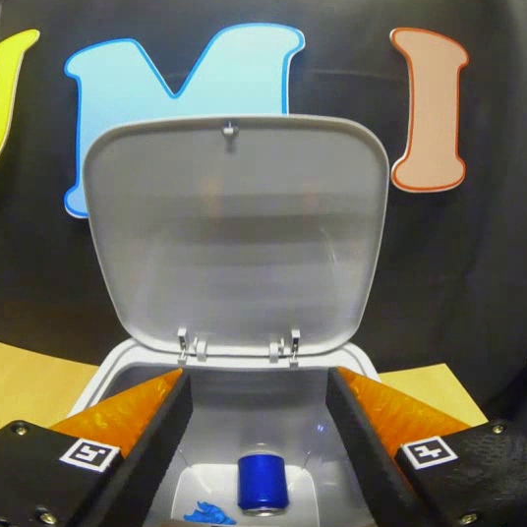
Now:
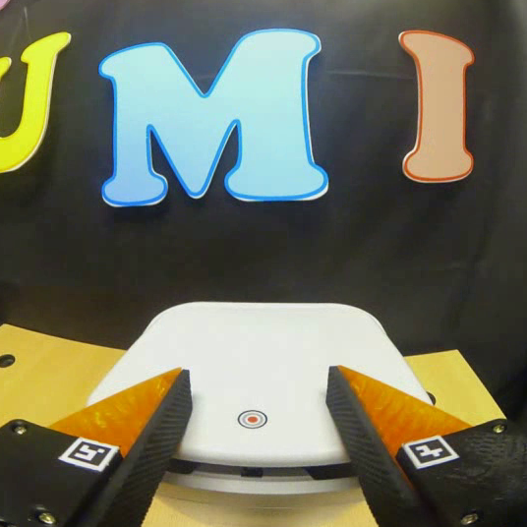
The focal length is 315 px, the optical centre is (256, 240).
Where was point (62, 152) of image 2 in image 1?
[26, 158]
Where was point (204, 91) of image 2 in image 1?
[175, 91]
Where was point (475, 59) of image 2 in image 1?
[470, 60]
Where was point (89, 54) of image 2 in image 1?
[57, 52]
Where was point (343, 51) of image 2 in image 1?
[329, 49]
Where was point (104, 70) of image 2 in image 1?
[70, 68]
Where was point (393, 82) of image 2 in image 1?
[382, 82]
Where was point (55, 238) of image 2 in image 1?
[19, 250]
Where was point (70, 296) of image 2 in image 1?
[37, 310]
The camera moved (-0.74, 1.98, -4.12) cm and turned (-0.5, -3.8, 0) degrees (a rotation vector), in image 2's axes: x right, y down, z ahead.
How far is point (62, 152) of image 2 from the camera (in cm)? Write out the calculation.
Match in image 1: (26, 158)
Lens distortion: too large to triangulate
Depth by eye ≈ 45.1 cm
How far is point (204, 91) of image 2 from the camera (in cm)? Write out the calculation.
Match in image 1: (175, 91)
Lens distortion: too large to triangulate
Depth by eye ≈ 41.3 cm
